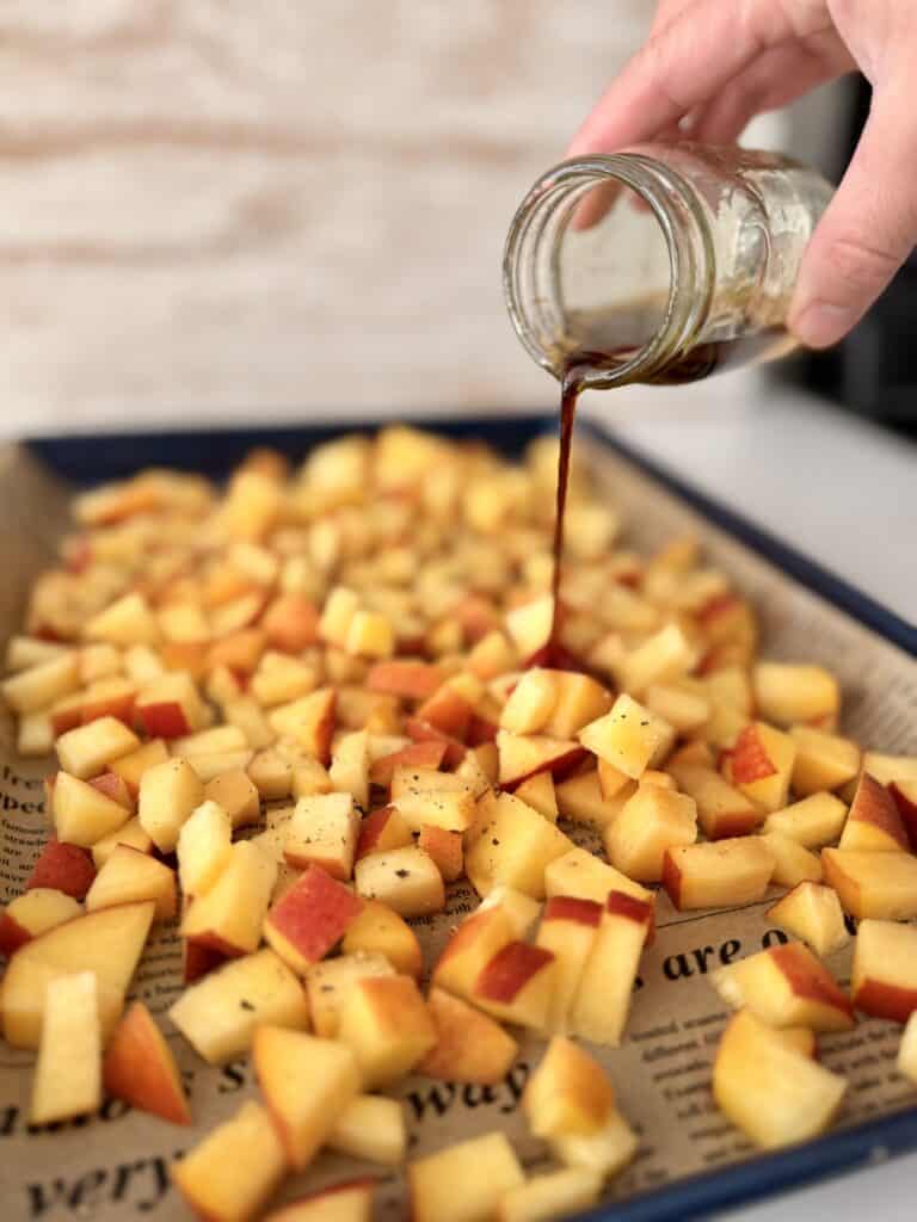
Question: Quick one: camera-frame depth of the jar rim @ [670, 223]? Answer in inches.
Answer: 15.1 in.

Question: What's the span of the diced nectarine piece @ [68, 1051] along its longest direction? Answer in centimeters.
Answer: 2.8 cm.

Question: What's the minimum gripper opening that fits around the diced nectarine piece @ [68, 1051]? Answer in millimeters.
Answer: 12 mm.

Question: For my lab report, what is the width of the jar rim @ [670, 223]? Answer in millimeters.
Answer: 54 mm.

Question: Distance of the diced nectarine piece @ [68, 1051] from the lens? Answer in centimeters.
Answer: 33.6 cm.

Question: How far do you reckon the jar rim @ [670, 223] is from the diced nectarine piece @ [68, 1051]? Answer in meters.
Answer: 0.208 m.

